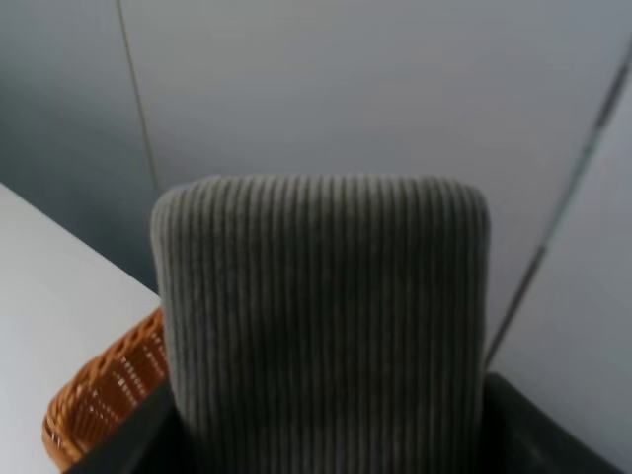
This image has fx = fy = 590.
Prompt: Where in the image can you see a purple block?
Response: No purple block in this image.

Prompt: Say how far the spot at column 584, row 197 is from the grey wall panels at column 297, row 89. Roughly is fine. Don't use digits.
Response: Ten inches.

